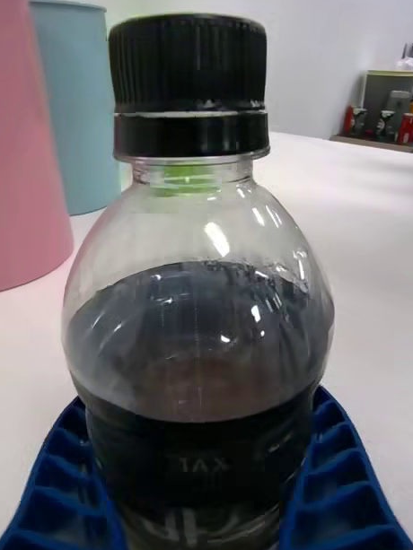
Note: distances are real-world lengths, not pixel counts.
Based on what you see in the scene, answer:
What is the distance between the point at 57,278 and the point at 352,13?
1.39 metres

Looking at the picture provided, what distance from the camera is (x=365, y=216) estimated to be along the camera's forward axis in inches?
17.98

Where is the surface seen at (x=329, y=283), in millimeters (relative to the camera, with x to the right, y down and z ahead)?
(112, 8, 321)

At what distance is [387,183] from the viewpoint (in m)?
0.58

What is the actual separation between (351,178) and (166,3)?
44.7 centimetres

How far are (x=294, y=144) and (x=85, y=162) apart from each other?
54.7 centimetres

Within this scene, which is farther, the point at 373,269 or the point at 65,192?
the point at 65,192

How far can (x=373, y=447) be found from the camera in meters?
0.19

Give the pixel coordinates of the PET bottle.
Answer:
(204, 344)

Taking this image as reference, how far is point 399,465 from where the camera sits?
181mm

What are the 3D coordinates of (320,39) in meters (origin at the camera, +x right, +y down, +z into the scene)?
(0.353, -0.734, 1.083)

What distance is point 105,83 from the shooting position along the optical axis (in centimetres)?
41.3

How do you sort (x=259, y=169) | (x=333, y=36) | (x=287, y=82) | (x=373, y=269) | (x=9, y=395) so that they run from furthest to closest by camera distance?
(x=333, y=36), (x=287, y=82), (x=259, y=169), (x=373, y=269), (x=9, y=395)

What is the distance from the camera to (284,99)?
3.448 feet

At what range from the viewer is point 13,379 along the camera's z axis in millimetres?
230

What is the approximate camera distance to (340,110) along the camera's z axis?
1.45m

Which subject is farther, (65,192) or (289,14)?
(289,14)

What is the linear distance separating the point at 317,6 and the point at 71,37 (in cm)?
94.4
